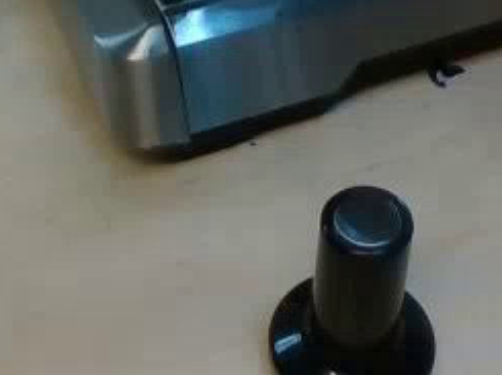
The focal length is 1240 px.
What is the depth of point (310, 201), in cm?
42.1
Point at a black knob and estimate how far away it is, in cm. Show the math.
Position in the image: (351, 335)
Opposite edges: (281, 303), (419, 303)
Span in pixels = 419 - 281 = 138 px
True span ≈ 4.2 cm
Depth = focal length × true span / span in pixels = 1240 × 4.2 / 138 = 37.7 cm
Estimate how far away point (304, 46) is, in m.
0.41
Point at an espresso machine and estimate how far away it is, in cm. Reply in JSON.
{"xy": [224, 9], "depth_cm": 40.4}
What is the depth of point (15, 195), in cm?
42.4
